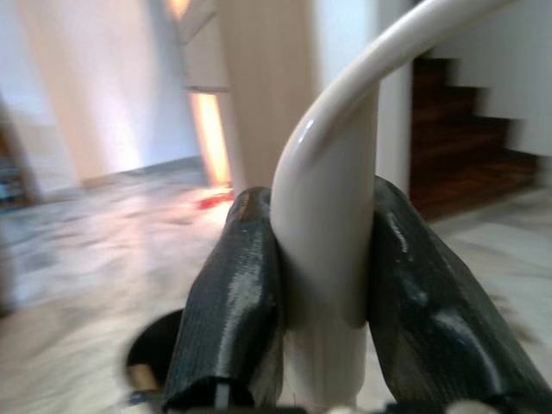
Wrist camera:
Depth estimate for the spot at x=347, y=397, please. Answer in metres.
The depth is 0.092 m.
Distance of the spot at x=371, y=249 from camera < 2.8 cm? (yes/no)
no
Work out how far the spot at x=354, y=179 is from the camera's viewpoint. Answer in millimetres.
Maybe 62 mm.
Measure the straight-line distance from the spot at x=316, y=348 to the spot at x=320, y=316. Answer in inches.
About 0.4 in.
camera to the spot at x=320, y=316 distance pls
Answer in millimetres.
Close to 75 mm.
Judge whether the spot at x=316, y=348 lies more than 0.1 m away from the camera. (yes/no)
no
